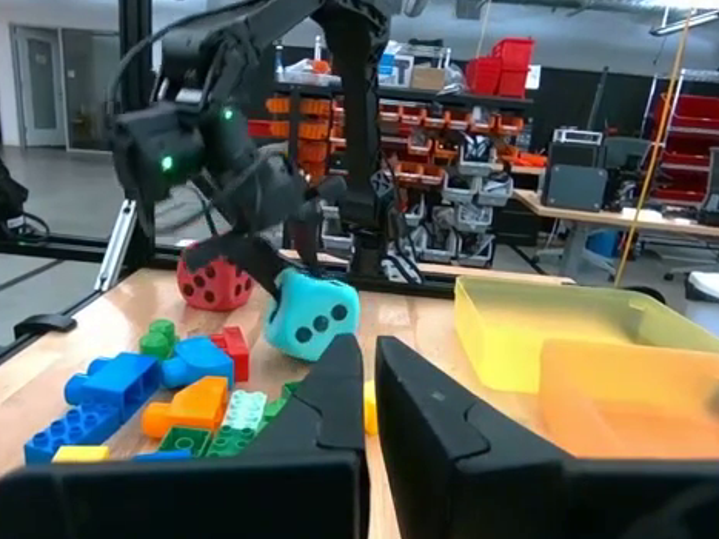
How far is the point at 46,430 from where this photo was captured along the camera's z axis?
35.0 centimetres

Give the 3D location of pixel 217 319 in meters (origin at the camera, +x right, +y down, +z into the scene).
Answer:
(-0.179, 0.063, 0.615)

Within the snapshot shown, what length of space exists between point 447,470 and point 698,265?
15.287 ft

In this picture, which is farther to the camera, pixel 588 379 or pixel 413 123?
pixel 413 123

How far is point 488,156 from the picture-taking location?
2.248m

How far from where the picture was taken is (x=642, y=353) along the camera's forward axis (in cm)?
49.7

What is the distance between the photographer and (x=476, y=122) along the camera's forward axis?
2178 millimetres

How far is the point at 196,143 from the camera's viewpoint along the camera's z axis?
17.23 inches

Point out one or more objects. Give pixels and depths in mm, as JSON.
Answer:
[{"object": "die", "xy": [310, 313], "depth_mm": 509}]

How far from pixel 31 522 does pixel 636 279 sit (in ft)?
13.341

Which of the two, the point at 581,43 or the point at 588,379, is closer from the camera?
the point at 588,379

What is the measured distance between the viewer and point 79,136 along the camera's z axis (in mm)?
4826

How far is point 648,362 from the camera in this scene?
0.500m

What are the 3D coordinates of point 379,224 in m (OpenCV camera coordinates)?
(0.027, -0.067, 0.742)

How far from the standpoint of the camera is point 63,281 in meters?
2.879

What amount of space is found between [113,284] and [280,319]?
314 mm

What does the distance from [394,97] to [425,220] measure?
60.0cm
